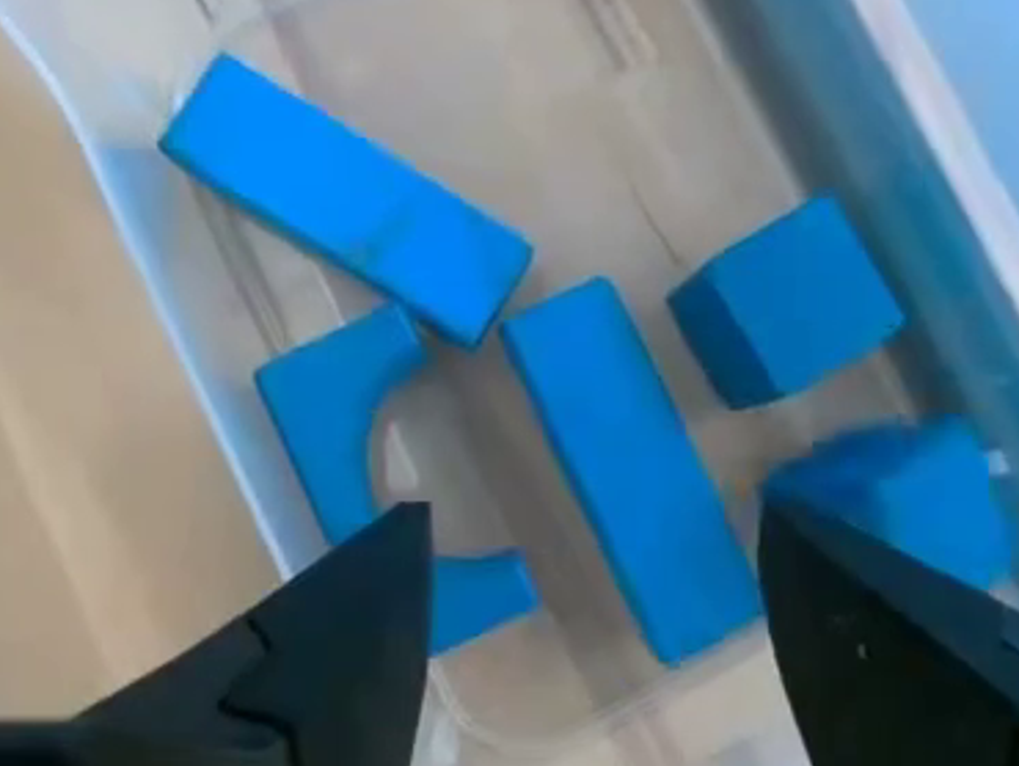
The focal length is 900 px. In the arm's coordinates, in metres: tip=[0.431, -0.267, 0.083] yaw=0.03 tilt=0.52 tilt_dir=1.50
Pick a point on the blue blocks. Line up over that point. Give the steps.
Blue blocks: at (604, 461)
Going straight down, the gripper lands at: (546, 532)
Error right in the picture ≈ 0.009 m
Error up in the picture ≈ 0.014 m
Picture right, in the arm's axes = (cos(yaw), sin(yaw)) = (cos(0.03), sin(0.03)) = (1.000, 0.030)
Picture up, in the arm's axes = (-sin(yaw), cos(yaw)) = (-0.030, 1.000)
Move = error right * picture right + error up * picture up = 0.009 * (1.000, 0.030) + 0.014 * (-0.030, 1.000) = (0.009, 0.014) m
New position = tip + move = (0.431, -0.267) + (0.009, 0.014) = (0.440, -0.253) m
Distance to move = sqrt(0.009^2 + 0.014^2) = 0.017 m
Lined up before the move (within 0.02 m)? 0.017 < 0.02, so yes
